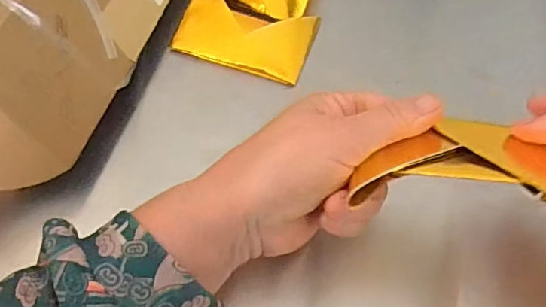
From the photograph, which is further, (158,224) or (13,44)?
(13,44)

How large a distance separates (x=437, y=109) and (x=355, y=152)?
0.176 feet

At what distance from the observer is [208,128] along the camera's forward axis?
1.196 feet

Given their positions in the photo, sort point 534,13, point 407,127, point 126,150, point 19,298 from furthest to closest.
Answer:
point 534,13 > point 126,150 > point 407,127 > point 19,298

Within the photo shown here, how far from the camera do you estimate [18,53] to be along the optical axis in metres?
0.29

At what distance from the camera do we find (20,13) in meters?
0.29

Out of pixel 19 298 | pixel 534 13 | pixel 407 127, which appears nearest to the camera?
pixel 19 298

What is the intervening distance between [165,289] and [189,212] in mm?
37

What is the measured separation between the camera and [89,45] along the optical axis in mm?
328

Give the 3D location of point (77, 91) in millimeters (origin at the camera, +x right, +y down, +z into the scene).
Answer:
(-120, -38, 320)

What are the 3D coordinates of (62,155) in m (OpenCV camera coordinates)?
(-0.126, 0.001, 0.311)

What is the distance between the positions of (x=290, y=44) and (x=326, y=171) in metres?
0.18

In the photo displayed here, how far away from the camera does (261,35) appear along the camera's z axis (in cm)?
40.5

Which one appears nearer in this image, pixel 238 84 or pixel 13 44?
pixel 13 44

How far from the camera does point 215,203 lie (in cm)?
24.8

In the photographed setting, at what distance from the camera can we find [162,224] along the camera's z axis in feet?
0.79

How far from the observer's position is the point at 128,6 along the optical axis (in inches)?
14.51

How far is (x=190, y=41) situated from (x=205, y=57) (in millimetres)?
18

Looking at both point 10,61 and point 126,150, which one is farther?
point 126,150

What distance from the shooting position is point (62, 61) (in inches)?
12.26

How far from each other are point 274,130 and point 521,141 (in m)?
0.13

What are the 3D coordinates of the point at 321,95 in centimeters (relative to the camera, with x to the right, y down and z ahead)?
(2.7, -3.2, 29.2)

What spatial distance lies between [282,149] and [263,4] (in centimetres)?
20.7
